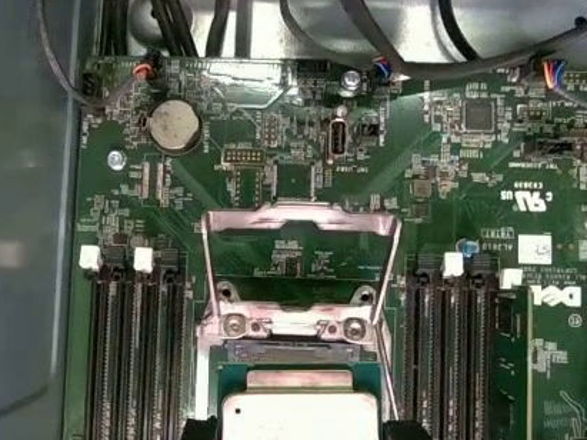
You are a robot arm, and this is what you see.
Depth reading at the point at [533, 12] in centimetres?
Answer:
Maybe 25.0 cm.
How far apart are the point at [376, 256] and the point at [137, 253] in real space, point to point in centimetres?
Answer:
Around 9.3 cm.
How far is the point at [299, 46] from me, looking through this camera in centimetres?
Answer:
Somewhere near 24.7 cm.
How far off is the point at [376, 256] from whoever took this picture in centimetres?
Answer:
22.7 cm from the camera.
